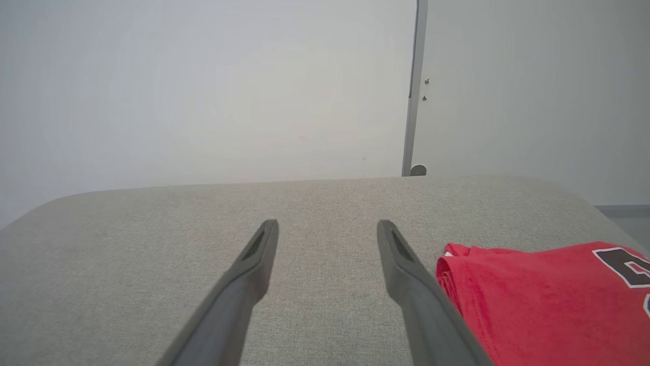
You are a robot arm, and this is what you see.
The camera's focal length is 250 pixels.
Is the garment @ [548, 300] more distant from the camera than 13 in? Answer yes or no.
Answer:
No.
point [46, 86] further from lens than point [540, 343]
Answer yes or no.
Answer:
Yes.
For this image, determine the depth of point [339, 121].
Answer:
24.2 in.
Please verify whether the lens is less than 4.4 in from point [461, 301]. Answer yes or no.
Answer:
No.
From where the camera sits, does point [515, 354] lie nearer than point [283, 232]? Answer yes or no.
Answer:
Yes.
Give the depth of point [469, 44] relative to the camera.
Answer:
21.0 in.
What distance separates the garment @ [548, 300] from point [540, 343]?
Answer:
1.5 in.
